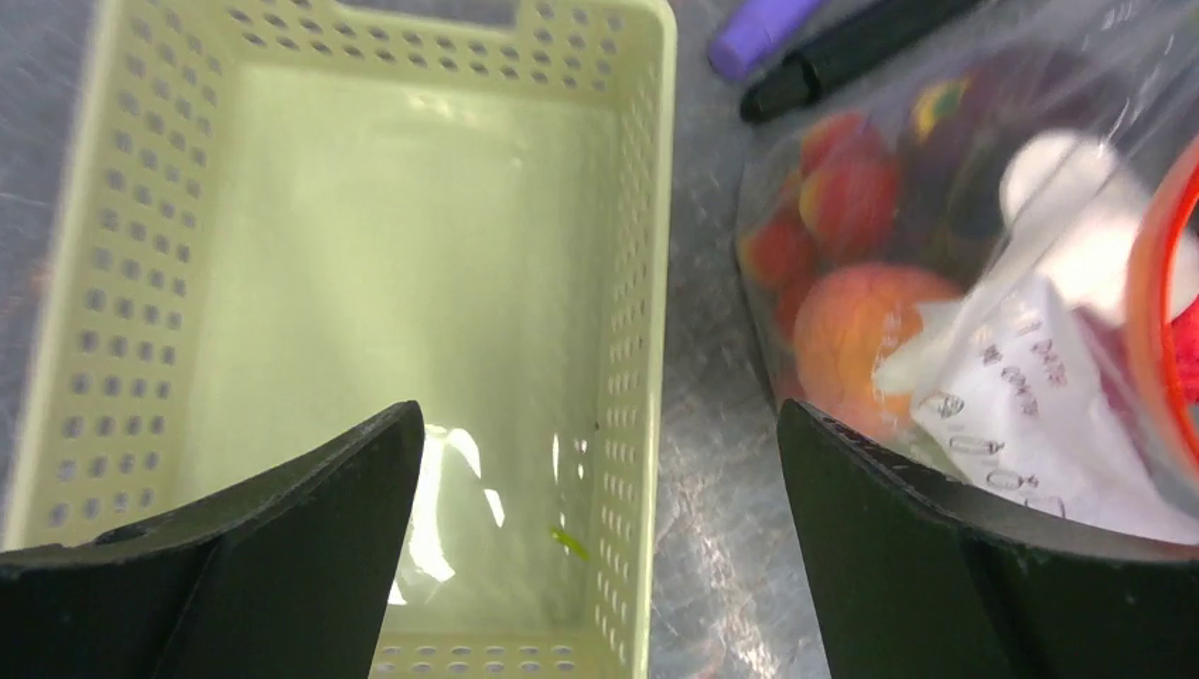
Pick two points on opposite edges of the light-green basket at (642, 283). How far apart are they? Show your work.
True size ≈ 21.1 cm
Edge pixels: (43, 319), (663, 345)
Apparent size = sqrt((663 - 43)^2 + (345 - 319)^2) = 621 px
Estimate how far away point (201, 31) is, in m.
0.263
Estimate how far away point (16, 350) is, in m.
0.270
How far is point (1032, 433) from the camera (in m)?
0.163
